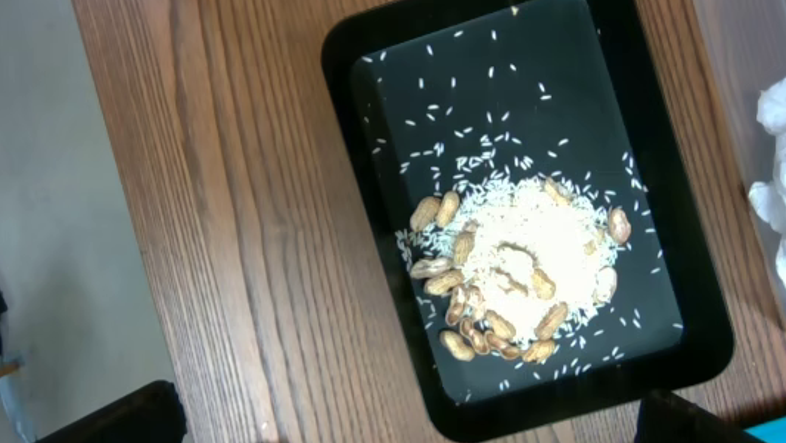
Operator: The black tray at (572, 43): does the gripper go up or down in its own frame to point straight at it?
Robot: up
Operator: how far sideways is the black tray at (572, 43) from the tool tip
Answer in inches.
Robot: 4.2 to the right
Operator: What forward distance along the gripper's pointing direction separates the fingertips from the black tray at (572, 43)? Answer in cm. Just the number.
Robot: 27.0
